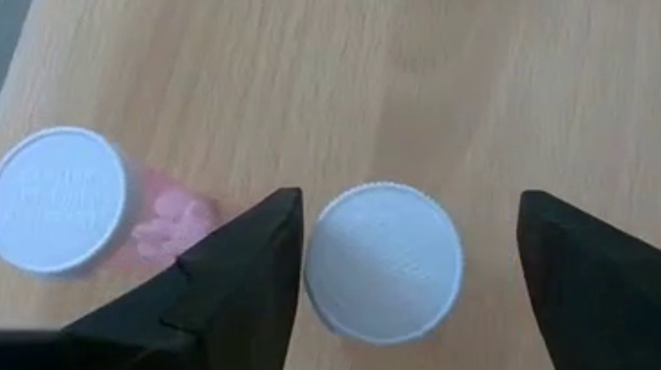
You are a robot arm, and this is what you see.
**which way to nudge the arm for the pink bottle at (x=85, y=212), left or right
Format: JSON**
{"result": "left"}

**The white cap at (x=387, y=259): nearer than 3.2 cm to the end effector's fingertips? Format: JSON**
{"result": true}

